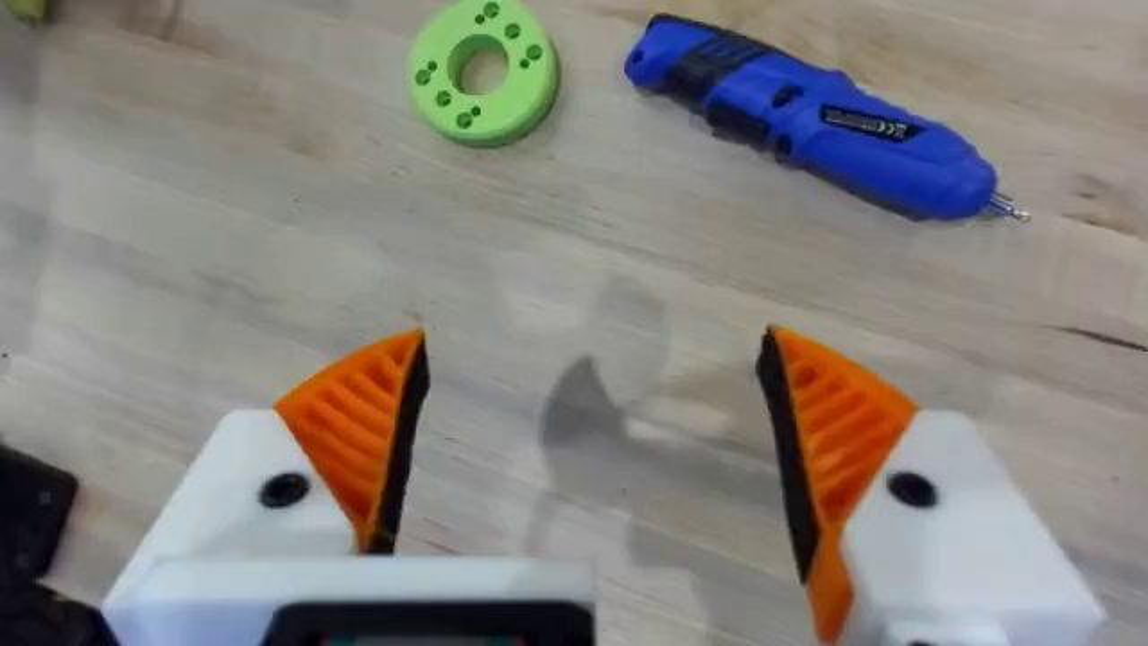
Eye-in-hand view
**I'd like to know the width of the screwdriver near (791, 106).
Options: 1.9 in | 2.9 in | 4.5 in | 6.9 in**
1.9 in

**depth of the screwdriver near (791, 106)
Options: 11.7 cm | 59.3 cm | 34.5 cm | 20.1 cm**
34.5 cm

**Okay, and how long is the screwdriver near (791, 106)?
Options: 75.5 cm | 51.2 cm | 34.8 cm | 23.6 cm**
23.6 cm

